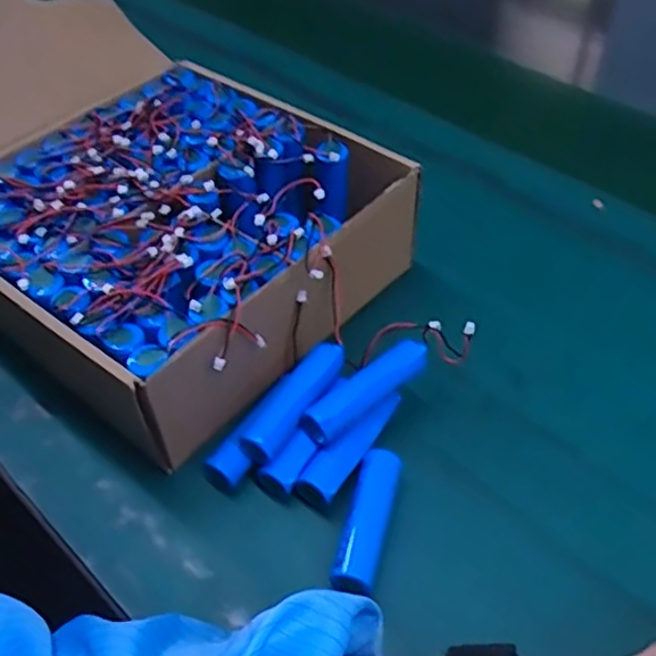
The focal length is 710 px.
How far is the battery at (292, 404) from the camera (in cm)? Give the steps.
Endpoints: (337, 344), (248, 454)
Real size ≈ 6.9 cm
Apparent size = √((337 - 248)² + (454 - 344)²) = 141 px
Distance = focal length × real size / apparent size = 710 × 6.9 / 141 = 34.7 cm
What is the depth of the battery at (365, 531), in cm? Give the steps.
Endpoints: (387, 449), (349, 593)
Real size ≈ 6.7 cm
Apparent size = √((387 - 349)² + (593 - 449)²) = 149 px
Distance = focal length × real size / apparent size = 710 × 6.7 / 149 = 31.9 cm
